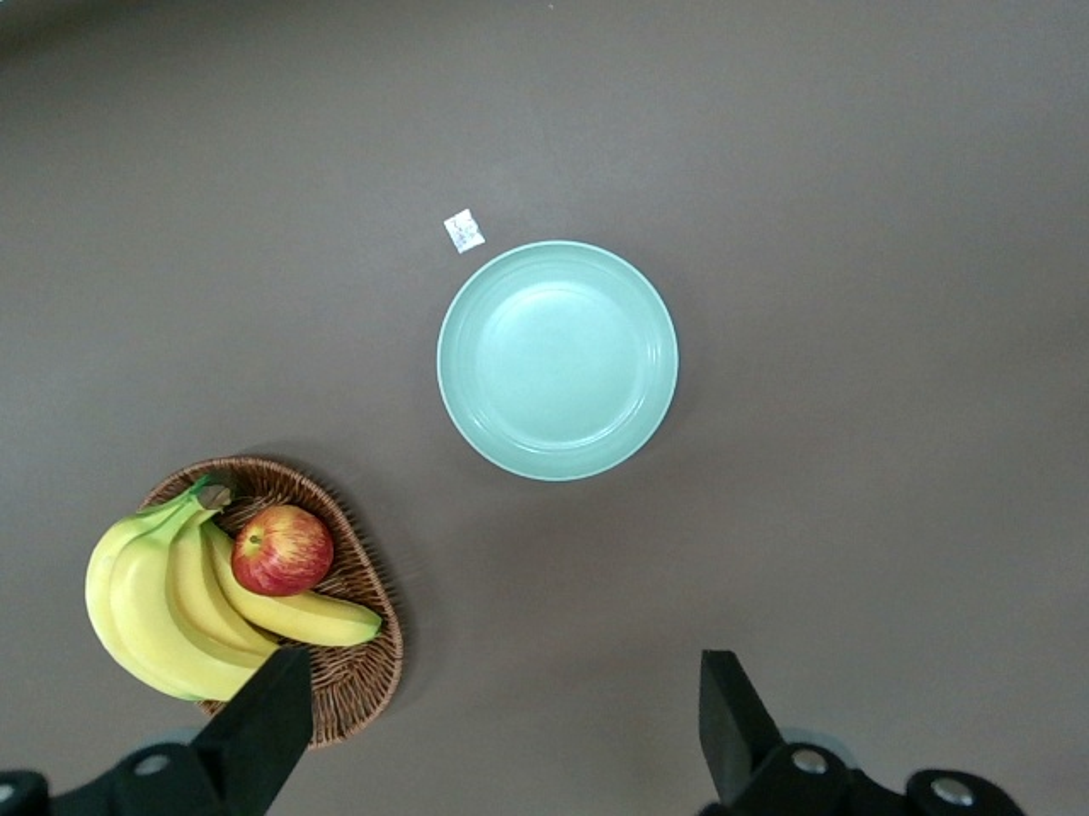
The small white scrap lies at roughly 0.545 m from the camera.
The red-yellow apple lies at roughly 0.524 m from the camera.
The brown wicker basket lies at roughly 0.605 m from the camera.
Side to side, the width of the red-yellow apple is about 0.079 m.
